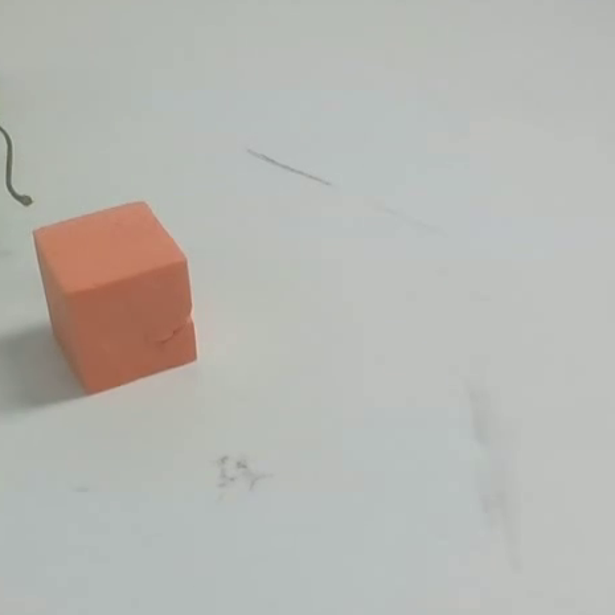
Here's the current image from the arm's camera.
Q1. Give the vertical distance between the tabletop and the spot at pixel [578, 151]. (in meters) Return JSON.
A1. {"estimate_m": 0.000}

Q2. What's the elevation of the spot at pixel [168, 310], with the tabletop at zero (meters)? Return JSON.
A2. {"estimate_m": 0.021}

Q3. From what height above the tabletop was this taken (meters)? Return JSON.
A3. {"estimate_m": 0.219}

